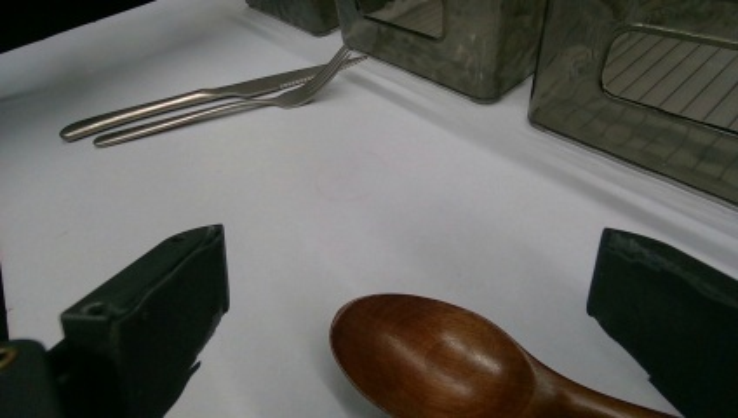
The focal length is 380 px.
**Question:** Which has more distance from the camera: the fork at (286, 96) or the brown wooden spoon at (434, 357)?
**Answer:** fork

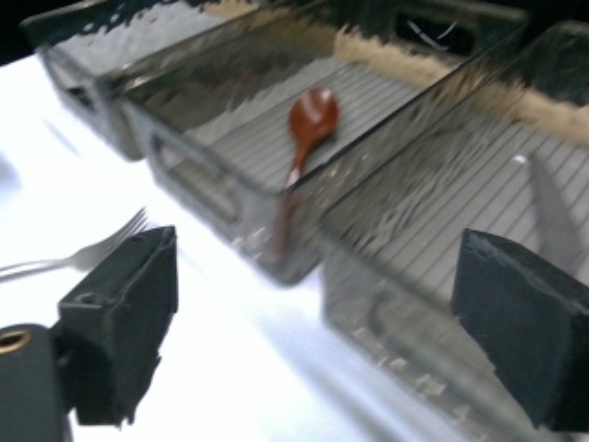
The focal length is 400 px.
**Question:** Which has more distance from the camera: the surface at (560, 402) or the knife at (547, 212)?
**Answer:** knife at (547, 212)

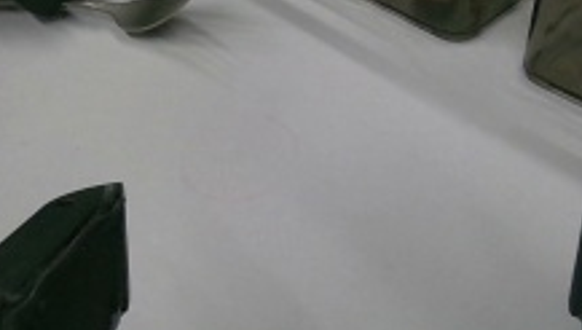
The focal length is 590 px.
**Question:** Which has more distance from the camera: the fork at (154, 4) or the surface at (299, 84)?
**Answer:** fork at (154, 4)

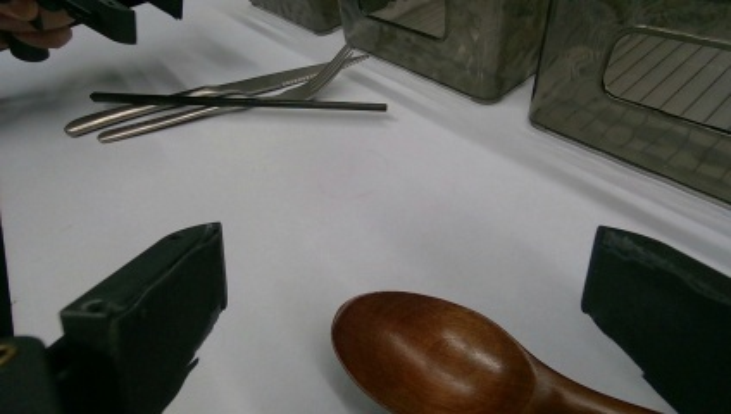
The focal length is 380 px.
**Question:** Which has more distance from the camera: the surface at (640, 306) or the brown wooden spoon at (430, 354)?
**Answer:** brown wooden spoon at (430, 354)

